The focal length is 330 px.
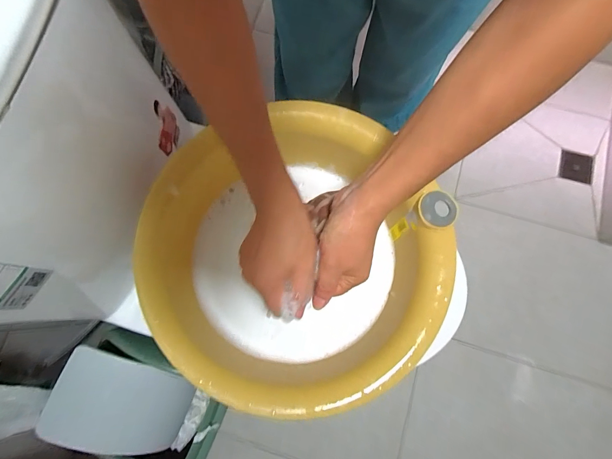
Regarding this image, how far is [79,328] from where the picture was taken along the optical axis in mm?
687

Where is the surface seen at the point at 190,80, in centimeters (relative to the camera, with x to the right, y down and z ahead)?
(-9.2, -11.9, 26.2)

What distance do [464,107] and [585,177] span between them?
1072mm

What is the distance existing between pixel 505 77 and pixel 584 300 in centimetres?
98.5

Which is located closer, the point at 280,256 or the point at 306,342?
the point at 280,256

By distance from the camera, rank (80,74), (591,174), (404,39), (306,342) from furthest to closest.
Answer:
(591,174) → (404,39) → (306,342) → (80,74)

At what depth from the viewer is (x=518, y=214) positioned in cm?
102.0

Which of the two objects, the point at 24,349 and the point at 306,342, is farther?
the point at 24,349

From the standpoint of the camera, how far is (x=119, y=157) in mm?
436

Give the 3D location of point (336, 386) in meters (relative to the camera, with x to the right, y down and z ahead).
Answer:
(0.034, 0.174, 0.365)

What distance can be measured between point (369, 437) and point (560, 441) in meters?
0.502

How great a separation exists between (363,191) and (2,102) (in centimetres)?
29.6

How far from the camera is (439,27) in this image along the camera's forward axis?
47.2 centimetres

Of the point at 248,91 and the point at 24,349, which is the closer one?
the point at 248,91

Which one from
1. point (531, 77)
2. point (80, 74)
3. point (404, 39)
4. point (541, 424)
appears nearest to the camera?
point (531, 77)

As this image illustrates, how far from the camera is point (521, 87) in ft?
0.740

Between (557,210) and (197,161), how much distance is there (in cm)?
107.1

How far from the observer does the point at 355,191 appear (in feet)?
0.971

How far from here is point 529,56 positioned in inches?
8.50

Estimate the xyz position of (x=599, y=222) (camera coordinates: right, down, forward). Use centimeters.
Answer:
(87.0, -2.2, 97.3)

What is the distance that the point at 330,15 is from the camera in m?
0.498

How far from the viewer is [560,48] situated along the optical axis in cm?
21.0

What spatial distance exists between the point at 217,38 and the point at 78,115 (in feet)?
0.713
